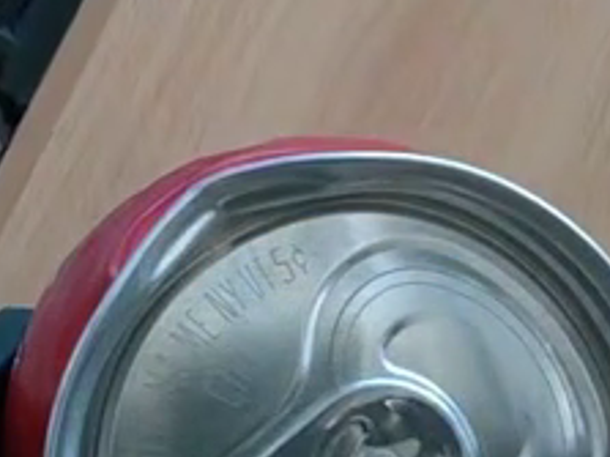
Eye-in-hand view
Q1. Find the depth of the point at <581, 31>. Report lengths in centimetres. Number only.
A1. 22.7

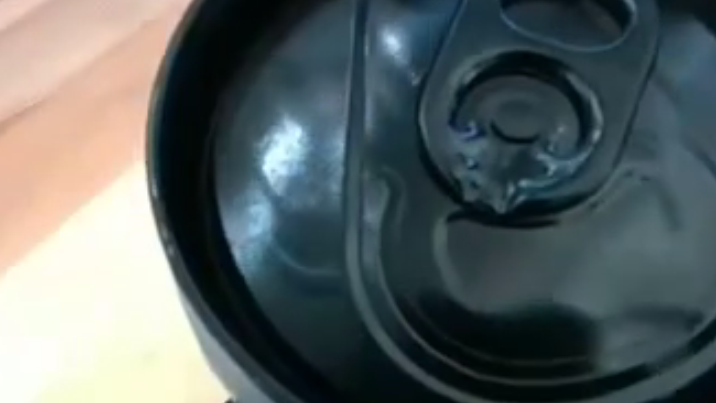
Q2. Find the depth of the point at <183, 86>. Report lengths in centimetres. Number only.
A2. 7.5

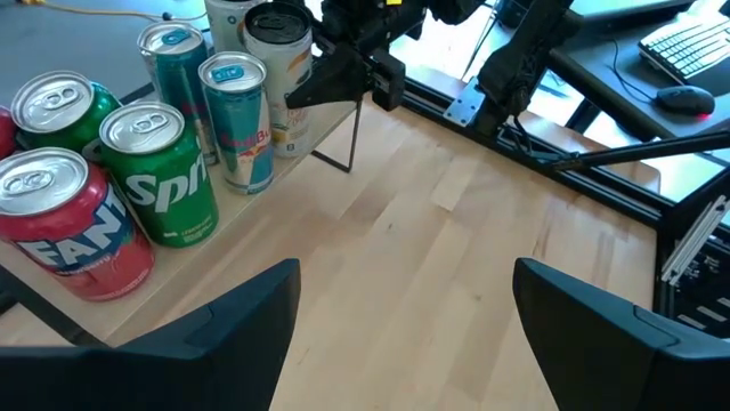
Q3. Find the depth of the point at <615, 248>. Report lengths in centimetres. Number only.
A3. 61.4

